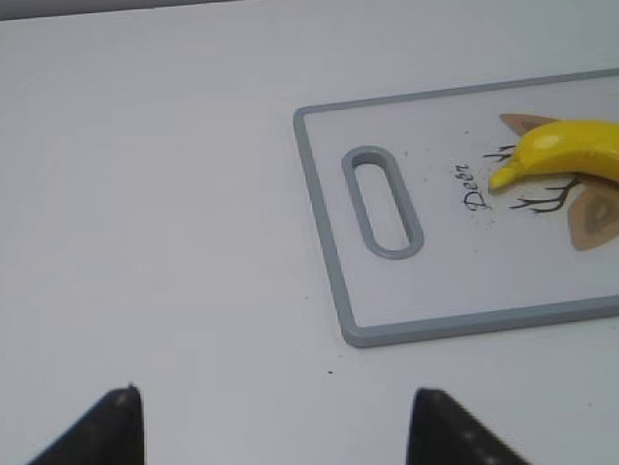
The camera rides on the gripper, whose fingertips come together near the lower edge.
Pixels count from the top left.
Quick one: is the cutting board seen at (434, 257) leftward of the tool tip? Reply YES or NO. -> NO
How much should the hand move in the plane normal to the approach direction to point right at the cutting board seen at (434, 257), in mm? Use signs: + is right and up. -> (109, -72)
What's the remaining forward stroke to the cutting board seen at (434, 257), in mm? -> 303
